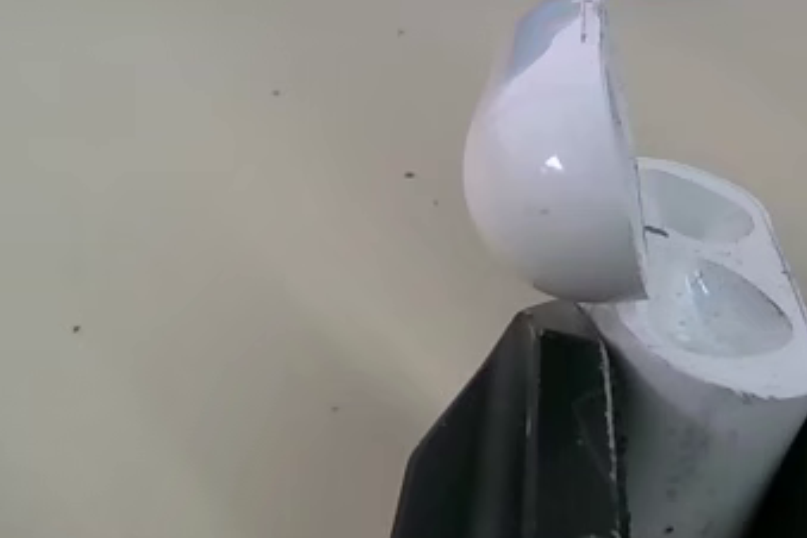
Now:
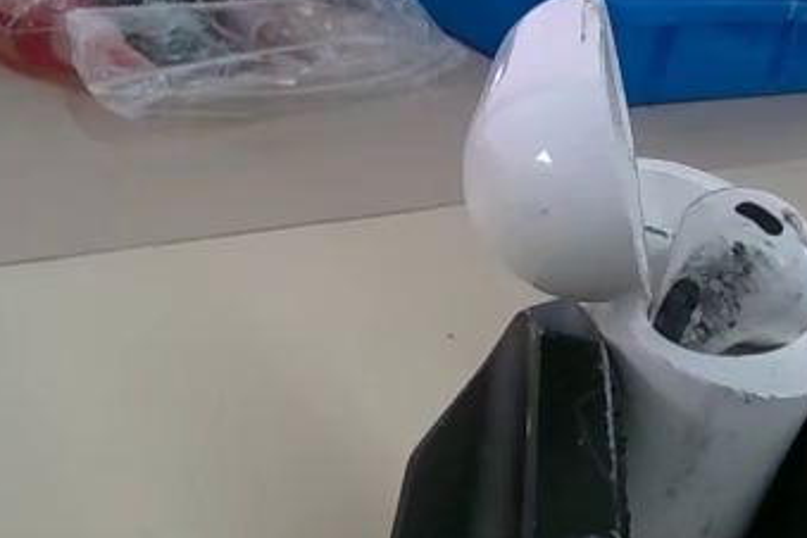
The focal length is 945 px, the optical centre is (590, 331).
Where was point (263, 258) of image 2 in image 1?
[69, 9]
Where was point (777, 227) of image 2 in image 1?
moved
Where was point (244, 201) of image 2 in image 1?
out of view
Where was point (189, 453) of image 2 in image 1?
out of view
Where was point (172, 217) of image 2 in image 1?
out of view
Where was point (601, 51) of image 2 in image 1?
on the gripper
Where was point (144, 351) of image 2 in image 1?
out of view
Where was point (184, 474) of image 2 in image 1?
out of view
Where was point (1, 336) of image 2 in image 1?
out of view
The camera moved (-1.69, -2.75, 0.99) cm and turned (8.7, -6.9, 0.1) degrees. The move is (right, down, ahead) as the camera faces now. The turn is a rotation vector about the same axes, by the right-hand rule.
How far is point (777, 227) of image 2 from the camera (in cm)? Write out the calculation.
Match in image 1: it moved, so can't triangulate
Depth by eye ≈ 7.5 cm
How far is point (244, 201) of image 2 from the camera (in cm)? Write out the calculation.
Match in image 1: out of view, so can't triangulate
Depth by eye ≈ 31.4 cm
